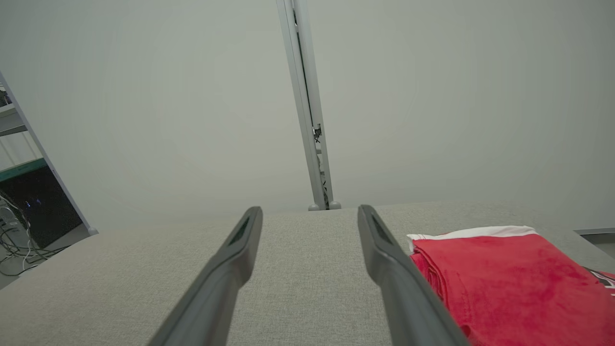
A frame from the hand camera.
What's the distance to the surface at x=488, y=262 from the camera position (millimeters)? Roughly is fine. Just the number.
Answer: 216
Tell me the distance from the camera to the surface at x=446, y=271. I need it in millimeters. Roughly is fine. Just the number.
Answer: 202
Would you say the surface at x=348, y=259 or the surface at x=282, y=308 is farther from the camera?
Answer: surface at x=348, y=259
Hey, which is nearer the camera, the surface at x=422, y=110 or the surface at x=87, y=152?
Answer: surface at x=422, y=110
